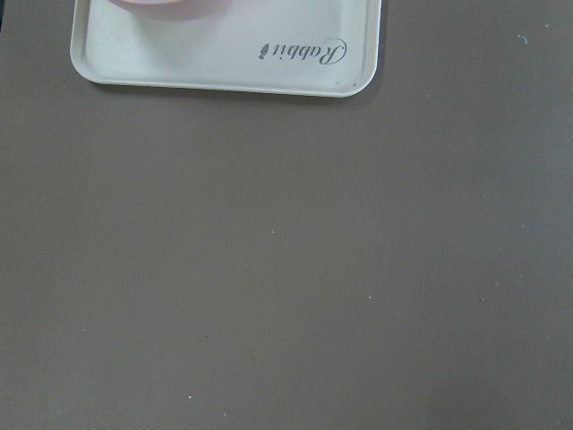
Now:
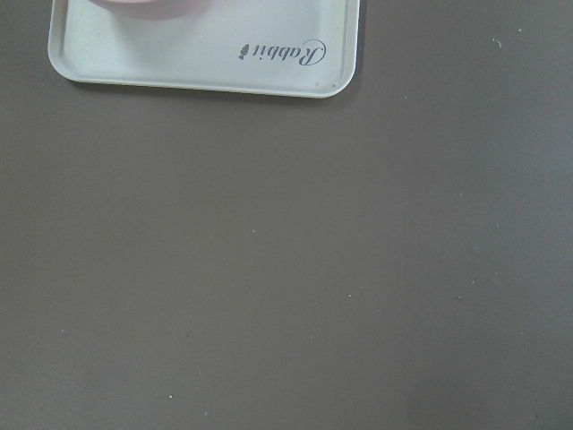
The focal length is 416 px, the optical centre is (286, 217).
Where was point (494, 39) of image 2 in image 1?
[520, 36]
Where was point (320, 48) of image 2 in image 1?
[341, 47]
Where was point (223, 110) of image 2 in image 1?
[243, 110]
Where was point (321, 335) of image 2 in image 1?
[342, 337]
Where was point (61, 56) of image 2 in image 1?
[83, 58]
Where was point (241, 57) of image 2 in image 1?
[261, 57]
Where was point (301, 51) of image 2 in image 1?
[321, 50]
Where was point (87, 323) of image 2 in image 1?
[108, 323]
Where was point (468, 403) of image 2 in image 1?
[492, 408]
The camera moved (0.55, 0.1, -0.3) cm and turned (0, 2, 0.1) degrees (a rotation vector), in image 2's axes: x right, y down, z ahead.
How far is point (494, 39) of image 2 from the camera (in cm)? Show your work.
Same point in image 1: (520, 36)
Lens distortion: small
Corrected for the turn = (520, 36) rotated by (0, -2, -0.1) degrees = (501, 39)
Shift in x = 501 − 494 = 7 px, too small to triangulate
Depth ≈ 42.6 cm
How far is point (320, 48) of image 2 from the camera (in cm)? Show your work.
Same point in image 1: (341, 47)
Lens distortion: small
Corrected for the turn = (341, 47) rotated by (0, -2, -0.1) degrees = (326, 48)
Shift in x = 326 − 320 = 6 px, too small to triangulate
Depth ≈ 42.2 cm
